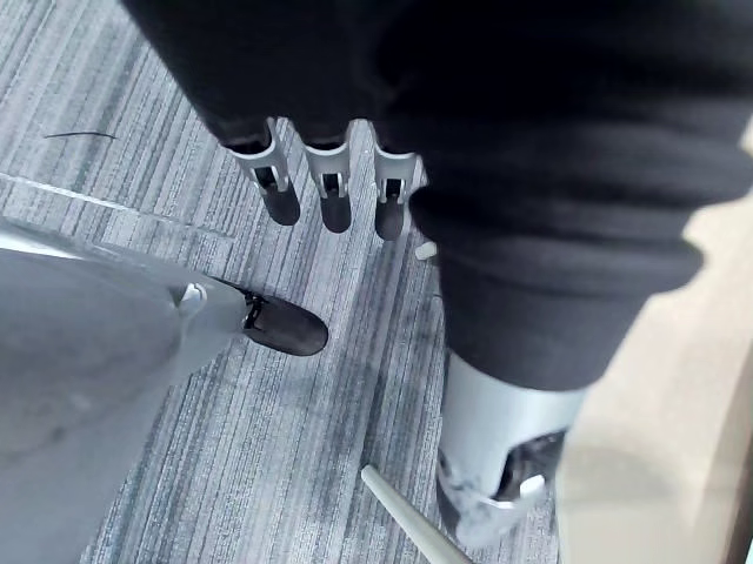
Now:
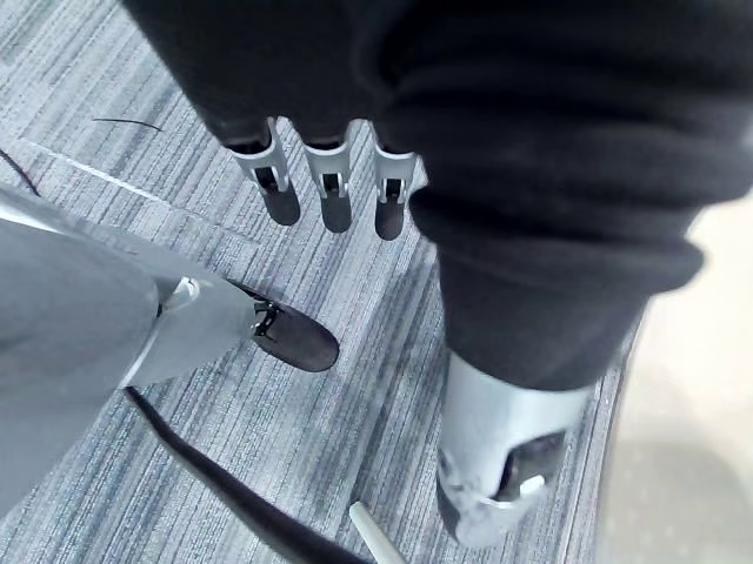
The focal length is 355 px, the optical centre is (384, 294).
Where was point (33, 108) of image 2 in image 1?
out of view
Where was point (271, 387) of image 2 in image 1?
[269, 374]
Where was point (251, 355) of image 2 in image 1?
[244, 347]
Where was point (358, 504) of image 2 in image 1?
[368, 468]
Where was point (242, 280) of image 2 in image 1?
[223, 276]
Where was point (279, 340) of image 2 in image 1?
[268, 330]
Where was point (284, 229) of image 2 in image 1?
[255, 219]
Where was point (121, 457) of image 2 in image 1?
[137, 460]
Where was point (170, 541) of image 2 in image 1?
[197, 527]
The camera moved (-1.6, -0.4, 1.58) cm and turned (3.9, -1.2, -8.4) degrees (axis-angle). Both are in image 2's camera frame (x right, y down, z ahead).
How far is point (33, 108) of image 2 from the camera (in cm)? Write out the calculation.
Match in image 1: out of view, so can't triangulate
Depth by eye ≈ 49.2 cm
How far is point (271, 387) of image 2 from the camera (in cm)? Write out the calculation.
Match in image 1: (269, 374)
Lens distortion: small
With the camera's turn undone = (269, 374) rotated by (-3.9, 1.2, 8.4) degrees = (263, 382)
Disparity in x = 263 − 271 = -8 px, too small to triangulate
Depth by eye ≈ 49.7 cm
